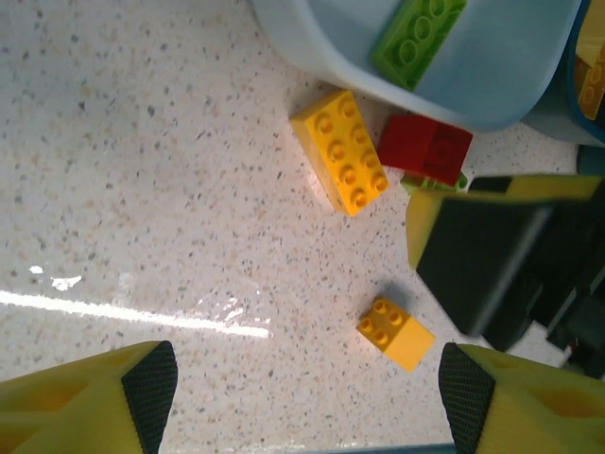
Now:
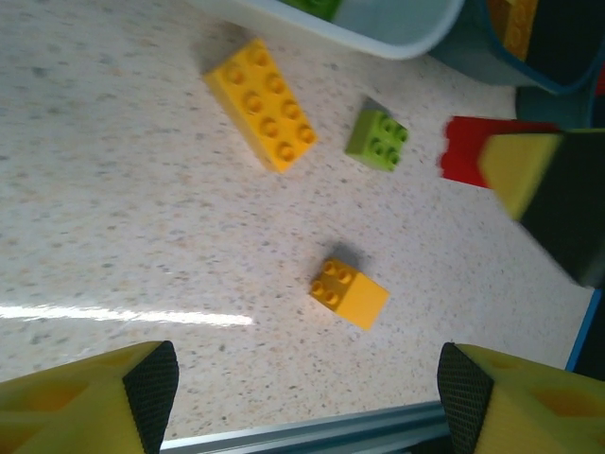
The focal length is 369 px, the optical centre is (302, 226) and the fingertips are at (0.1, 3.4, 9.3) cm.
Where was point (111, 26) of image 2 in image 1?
[216, 71]
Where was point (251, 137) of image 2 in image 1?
[328, 181]
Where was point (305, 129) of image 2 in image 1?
[379, 177]
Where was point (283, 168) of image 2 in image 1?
[353, 212]
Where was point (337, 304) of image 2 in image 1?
[386, 344]
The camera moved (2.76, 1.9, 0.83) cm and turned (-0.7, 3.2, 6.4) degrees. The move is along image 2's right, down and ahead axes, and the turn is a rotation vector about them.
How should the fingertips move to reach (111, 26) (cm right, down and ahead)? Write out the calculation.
Match in image 1: (216, 71)
Lens distortion: small
With the camera's turn undone = (216, 71) rotated by (0.7, -3.2, -6.4) degrees = (176, 75)
Disparity in x = 176 - 111 = 65 px
Pixels from centre = 176 - 302 = -126 px
Depth = (focal length · move right - pixels from centre · move ahead) / disparity = (369 · 2.76 - (-126) · 0.83) / 65 = (1018.44 - (-104.58)) / 65 = 1123.02 / 65 = 17.3 cm
Right of the camera = (x - centre x) · depth / focal length = (111 - 302) · 17.3 / 369 = -9.0 cm
Down from the camera = (y - centre y) · depth / focal length = (26 - 226) · 17.3 / 369 = -9.4 cm
From the fingertips = (right, down, depth) - fingertips = (-9.0, -9.4, 17.3) - (0.1, 3.4, 9.3) = (-9.1, -12.8, 8.0) cm
Between the fingers? no
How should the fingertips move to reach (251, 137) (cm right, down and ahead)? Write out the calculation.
Match in image 1: (328, 181)
Lens distortion: small
With the camera's turn undone = (328, 181) rotated by (0.7, -3.2, -6.4) degrees = (302, 175)
Disparity in x = 302 - 251 = 51 px
Pixels from centre = 302 - 302 = 0 px
Depth = (focal length · move right - pixels from centre · move ahead) / disparity = (369 · 2.76 - 0 · 0.83) / 51 = (1018.44 - 0) / 51 = 1018.44 / 51 = 20.0 cm
Right of the camera = (x - centre x) · depth / focal length = (251 - 302) · 20.0 / 369 = -2.8 cm
Down from the camera = (y - centre y) · depth / focal length = (137 - 226) · 20.0 / 369 = -4.8 cm
From the fingertips = (right, down, depth) - fingertips = (-2.8, -4.8, 20.0) - (0.1, 3.4, 9.3) = (-2.9, -8.2, 10.7) cm
Between the fingers? no
